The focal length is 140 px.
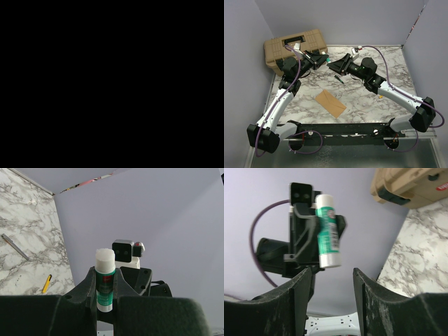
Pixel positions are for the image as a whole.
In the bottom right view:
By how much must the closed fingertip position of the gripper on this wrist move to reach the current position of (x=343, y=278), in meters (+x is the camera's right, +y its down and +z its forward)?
(0.041, 0.116, 0.593)

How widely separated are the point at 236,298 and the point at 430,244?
89.8 centimetres

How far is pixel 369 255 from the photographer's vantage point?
2.344 ft

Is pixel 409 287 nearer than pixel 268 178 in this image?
Yes

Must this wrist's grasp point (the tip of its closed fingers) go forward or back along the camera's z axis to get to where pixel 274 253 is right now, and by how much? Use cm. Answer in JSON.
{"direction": "forward", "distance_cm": 11.2}

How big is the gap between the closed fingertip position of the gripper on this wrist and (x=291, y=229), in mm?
114

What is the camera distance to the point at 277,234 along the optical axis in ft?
2.011

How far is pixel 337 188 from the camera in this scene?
0.585 m

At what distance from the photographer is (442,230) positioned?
43.3cm

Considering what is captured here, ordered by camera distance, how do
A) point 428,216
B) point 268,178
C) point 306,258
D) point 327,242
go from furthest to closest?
1. point 268,178
2. point 428,216
3. point 306,258
4. point 327,242

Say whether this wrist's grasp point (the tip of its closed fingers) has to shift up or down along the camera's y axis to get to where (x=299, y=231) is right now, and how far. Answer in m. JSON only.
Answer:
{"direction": "up", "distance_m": 0.052}

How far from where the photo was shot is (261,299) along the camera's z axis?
0.066 m

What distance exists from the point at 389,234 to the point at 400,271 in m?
0.210

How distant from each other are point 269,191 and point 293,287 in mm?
591

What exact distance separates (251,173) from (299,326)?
63.6 cm

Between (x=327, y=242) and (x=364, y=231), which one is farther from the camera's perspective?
(x=364, y=231)

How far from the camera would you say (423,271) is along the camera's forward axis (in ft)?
1.511

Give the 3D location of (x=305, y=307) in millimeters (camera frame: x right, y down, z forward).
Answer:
(-28, 48, 121)

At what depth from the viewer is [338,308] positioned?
81.0 centimetres

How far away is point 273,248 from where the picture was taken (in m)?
0.262

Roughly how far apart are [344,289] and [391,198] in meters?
0.511

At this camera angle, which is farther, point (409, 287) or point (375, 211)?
point (375, 211)

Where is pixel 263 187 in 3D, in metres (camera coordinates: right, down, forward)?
(-0.297, -0.263, 0.547)

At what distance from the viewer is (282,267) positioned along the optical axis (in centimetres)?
27.9

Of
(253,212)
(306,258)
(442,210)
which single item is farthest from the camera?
(253,212)

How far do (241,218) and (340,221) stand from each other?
0.611m

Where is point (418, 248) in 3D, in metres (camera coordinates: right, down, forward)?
(0.303, -0.016, 0.509)
